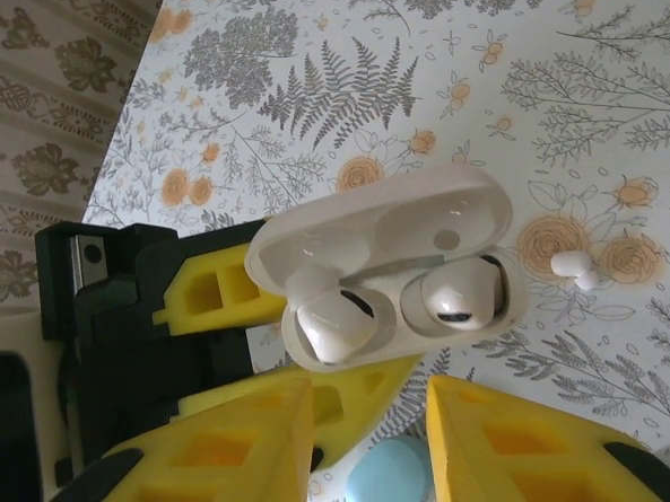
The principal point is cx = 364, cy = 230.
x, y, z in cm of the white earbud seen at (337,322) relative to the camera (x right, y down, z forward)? (-0.6, 1.9, 9.1)
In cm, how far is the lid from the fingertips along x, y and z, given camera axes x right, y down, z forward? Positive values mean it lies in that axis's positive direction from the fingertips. (1.6, -3.9, 0.0)
